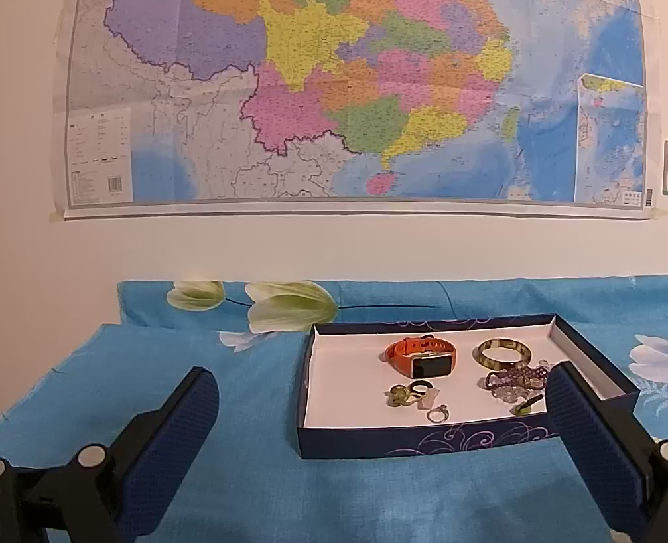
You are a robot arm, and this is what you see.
**Question:** So how far away from us is the dark blue tray at (416,439) in this picture?
**Answer:** Approximately 283 mm

**Question:** Measure how far the blue floral worktop at (310,522) and the dark blue tray at (416,439) are from each other.
**Answer:** Approximately 101 mm

**Question:** Quick one: the wall map at (357,24) or the blue floral worktop at (310,522), which is farther out from the camera?
**Answer:** The wall map

